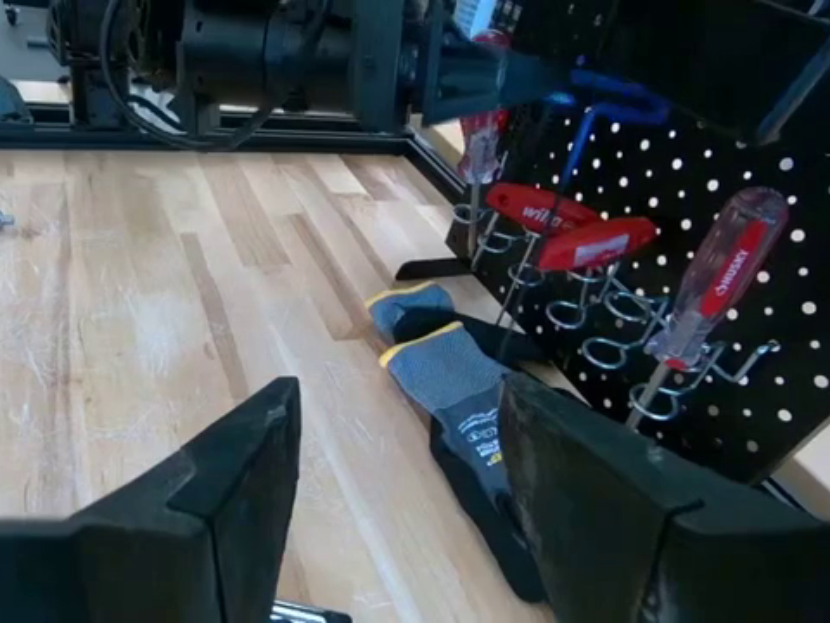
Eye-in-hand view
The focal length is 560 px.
How far across, left or right, is the red-handled screwdriver at (744, 234) from the jaws?
(A) 15.8 centimeters left (B) 15.8 centimeters right
Answer: (B) 15.8 centimeters right
How far does the hand need to go straight ahead to be even with the red-handled screwdriver at (744, 234)?
(A) 7.2 centimeters (B) 13.5 centimeters (C) 25.3 centimeters
Answer: (B) 13.5 centimeters
What's the tool-frame vertical offset between the gripper's line and the red-handled screwdriver at (744, 234) (cm)?
Answer: 0.2 centimeters up
